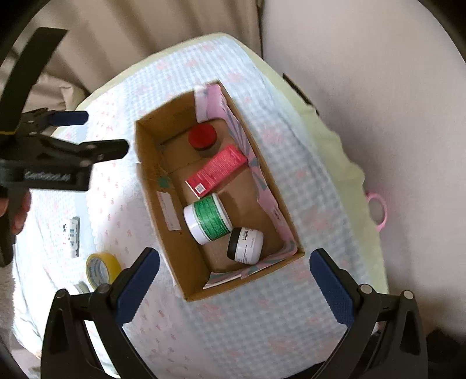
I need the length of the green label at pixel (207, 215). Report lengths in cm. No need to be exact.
6 centimeters
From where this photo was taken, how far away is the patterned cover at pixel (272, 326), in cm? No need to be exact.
26 centimeters
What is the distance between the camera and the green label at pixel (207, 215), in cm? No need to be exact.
25 centimeters
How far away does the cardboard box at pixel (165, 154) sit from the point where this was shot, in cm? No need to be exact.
34 centimeters
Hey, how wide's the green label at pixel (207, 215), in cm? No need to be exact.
3 centimeters
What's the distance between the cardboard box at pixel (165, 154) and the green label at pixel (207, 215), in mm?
177 millimeters
